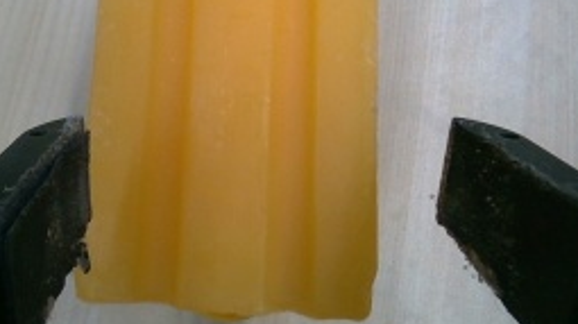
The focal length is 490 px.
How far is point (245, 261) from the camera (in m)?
0.113
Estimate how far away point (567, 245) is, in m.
0.067
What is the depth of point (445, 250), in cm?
19.2
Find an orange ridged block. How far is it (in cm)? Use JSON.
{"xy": [234, 109], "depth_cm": 11.9}
